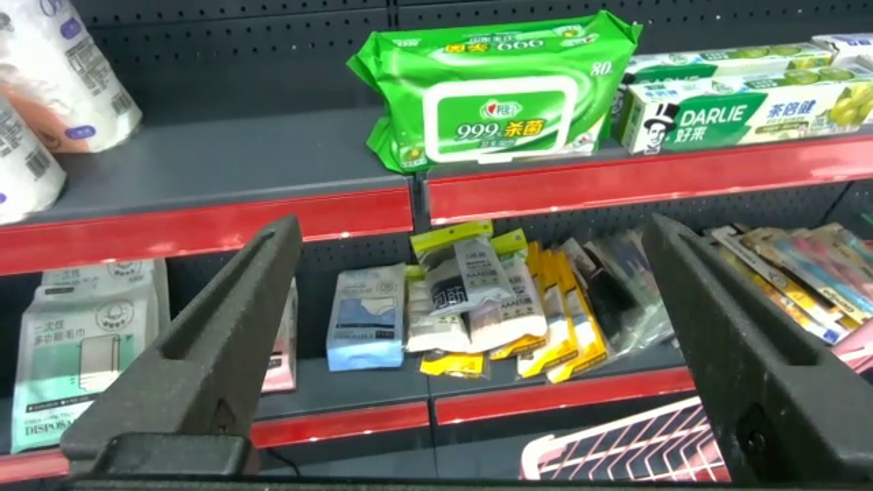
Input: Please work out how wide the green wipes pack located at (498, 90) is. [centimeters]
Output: 11.2
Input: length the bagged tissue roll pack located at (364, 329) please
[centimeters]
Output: 18.0
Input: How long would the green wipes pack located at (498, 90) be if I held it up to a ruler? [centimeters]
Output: 19.0
